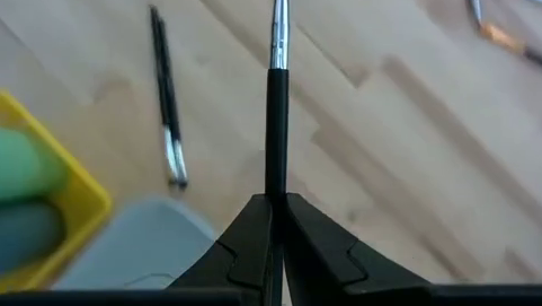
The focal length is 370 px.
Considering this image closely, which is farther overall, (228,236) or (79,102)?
(79,102)

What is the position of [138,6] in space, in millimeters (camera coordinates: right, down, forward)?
(-112, -123, 302)

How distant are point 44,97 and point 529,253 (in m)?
0.424

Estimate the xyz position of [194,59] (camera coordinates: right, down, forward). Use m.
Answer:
(-0.064, -0.078, 0.303)

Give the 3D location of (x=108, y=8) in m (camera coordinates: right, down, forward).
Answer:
(-0.137, -0.122, 0.300)

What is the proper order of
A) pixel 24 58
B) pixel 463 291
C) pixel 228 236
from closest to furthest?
pixel 463 291 < pixel 228 236 < pixel 24 58

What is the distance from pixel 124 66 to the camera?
0.299 m

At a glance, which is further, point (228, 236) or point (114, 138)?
point (114, 138)

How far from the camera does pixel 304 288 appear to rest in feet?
0.264

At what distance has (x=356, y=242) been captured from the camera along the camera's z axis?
75 millimetres

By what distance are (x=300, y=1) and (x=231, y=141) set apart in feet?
0.431

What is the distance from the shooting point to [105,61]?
298 mm

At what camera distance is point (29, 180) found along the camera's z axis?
23.3 centimetres

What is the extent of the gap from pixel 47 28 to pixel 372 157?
0.293 metres

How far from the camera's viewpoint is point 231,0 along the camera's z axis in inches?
12.10

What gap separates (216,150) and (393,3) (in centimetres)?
19.4

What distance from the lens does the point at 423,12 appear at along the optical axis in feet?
1.041

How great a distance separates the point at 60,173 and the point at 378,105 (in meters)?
0.260

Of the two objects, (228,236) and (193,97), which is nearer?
(228,236)

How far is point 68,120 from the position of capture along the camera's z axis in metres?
0.294

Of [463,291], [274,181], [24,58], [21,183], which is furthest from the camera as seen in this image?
[24,58]

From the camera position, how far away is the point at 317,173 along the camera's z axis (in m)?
0.306

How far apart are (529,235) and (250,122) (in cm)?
25.0
